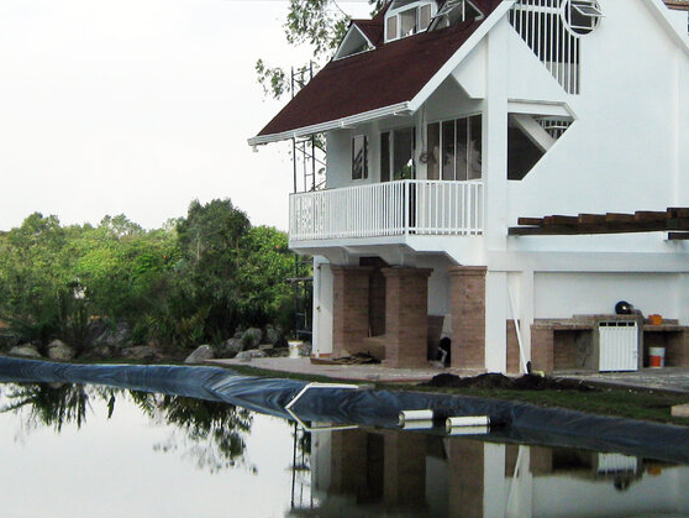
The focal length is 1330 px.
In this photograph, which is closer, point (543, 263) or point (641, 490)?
point (641, 490)

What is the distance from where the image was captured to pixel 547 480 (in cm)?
1494

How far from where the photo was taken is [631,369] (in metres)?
24.4

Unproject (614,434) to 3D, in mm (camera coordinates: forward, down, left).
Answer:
(16952, 2227, -3438)

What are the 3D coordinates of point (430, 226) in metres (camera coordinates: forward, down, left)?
(23.99, -0.58, -1.56)

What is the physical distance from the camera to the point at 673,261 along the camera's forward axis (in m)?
25.7

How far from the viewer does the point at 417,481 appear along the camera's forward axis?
49.7ft

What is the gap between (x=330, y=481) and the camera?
15.4m

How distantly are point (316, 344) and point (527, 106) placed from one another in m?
7.67

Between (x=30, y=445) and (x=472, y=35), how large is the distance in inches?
412

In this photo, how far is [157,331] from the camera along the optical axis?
3295 cm

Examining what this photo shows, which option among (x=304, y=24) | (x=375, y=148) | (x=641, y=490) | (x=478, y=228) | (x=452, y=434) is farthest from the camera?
(x=304, y=24)

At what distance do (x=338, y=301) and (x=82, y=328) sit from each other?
7494mm

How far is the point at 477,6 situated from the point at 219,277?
14012 millimetres

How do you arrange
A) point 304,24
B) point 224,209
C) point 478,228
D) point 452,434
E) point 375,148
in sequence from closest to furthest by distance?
point 452,434 < point 478,228 < point 375,148 < point 304,24 < point 224,209

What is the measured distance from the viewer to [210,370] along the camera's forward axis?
26.1m

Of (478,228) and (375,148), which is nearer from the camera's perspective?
(478,228)

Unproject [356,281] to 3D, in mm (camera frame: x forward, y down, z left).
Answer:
(28130, 462, -252)

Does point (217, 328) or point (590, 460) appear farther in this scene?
point (217, 328)

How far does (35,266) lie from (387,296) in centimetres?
3209

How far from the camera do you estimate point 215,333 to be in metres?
32.0

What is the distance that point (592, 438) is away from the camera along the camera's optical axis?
17389mm

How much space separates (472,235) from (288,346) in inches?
367
